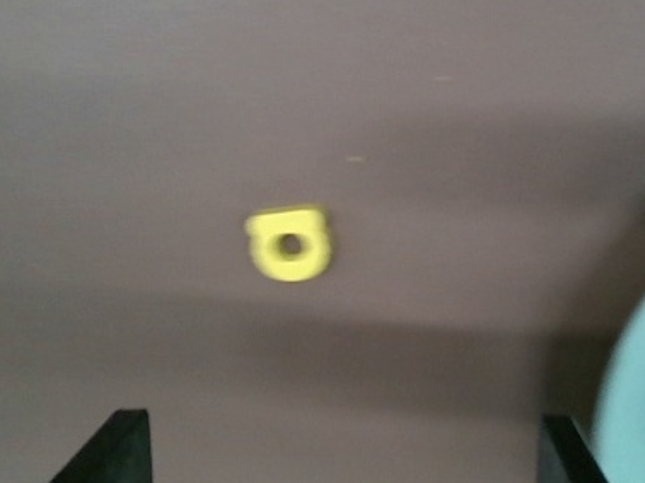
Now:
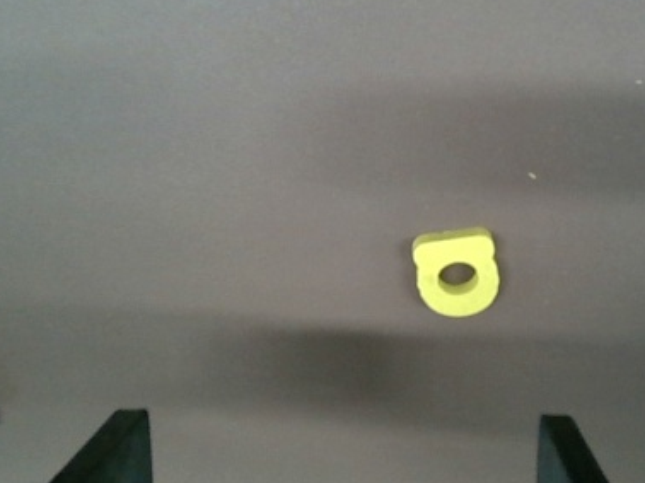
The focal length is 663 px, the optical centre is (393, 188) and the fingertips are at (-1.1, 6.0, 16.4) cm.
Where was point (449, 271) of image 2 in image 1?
[285, 241]
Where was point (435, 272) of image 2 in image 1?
[273, 241]
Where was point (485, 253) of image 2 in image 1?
[319, 227]
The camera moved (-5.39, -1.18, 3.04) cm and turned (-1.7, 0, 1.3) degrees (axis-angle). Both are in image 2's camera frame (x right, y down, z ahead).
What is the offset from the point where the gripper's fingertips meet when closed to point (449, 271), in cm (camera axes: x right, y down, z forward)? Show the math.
In image 1: (285, 241)
Lens distortion: small
With the camera's turn undone = (285, 241) rotated by (1.7, 0, -1.3) degrees = (286, 224)
Shift in x = 286 - 449 = -163 px
Pixels from centre = 286 - 393 = -107 px
Depth = (focal length · move right - pixels from centre · move ahead) / shift = (663 · (-5.39) - (-107) · 3.04) / (-163) = (-3573.57 - (-325.28)) / (-163) = -3248.29 / (-163) = 19.9 cm
Right of the camera = (x - centre x) · depth / focal length = (449 - 393) · 19.9 / 663 = 1.7 cm
Down from the camera = (y - centre y) · depth / focal length = (271 - 188) · 19.9 / 663 = 2.5 cm
Offset = (right, down, depth) - fingertips = (1.7, 2.5, 19.9) - (-1.1, 6.0, 16.4) = (2.8, -3.5, 3.5) cm
Would the fingertips close on that exact spot? no
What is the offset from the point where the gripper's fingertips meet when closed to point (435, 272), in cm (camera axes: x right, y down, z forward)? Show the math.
In image 1: (273, 241)
Lens distortion: small
With the camera's turn undone = (273, 241) rotated by (1.7, 0, -1.3) degrees = (274, 224)
Shift in x = 274 - 435 = -161 px
Pixels from centre = 274 - 393 = -119 px
Depth = (focal length · move right - pixels from centre · move ahead) / shift = (663 · (-5.39) - (-119) · 3.04) / (-161) = (-3573.57 - (-361.76)) / (-161) = -3211.81 / (-161) = 19.9 cm
Right of the camera = (x - centre x) · depth / focal length = (435 - 393) · 19.9 / 663 = 1.3 cm
Down from the camera = (y - centre y) · depth / focal length = (272 - 188) · 19.9 / 663 = 2.5 cm
Offset = (right, down, depth) - fingertips = (1.3, 2.5, 19.9) - (-1.1, 6.0, 16.4) = (2.4, -3.5, 3.5) cm
Would the fingertips close on that exact spot? no
